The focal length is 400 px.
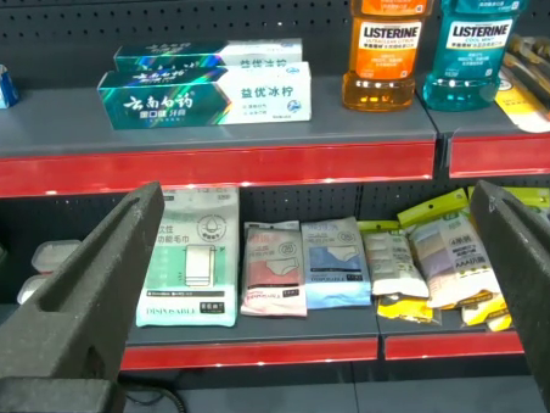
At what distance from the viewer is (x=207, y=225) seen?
730 mm

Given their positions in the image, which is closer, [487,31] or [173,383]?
[487,31]

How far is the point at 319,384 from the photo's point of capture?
1.001m

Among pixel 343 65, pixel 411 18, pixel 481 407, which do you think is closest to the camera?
pixel 411 18

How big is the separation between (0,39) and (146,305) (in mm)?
476

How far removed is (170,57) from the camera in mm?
444

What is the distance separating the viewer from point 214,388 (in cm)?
101.4

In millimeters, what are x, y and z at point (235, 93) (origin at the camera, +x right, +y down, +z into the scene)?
(-39, -111, 394)

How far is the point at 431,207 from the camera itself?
0.821m

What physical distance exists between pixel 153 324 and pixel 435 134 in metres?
0.571

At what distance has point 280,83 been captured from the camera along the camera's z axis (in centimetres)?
38.9

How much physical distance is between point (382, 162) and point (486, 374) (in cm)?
84.2

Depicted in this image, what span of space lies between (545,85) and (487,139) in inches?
4.63

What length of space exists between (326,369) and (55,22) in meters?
0.884

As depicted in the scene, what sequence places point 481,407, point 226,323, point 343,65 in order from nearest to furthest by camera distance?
point 343,65, point 226,323, point 481,407

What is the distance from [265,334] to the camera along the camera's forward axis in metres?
0.700

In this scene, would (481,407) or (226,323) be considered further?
(481,407)

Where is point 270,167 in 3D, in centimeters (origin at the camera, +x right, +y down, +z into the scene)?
(-0.4, -3.8, 38.9)

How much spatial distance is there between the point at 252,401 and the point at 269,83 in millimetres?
854

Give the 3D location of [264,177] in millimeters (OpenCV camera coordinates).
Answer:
(-10, -28, 393)

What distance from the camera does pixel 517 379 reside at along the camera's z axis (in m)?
0.965

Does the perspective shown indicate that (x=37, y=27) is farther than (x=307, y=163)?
Yes

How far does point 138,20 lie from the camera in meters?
0.601
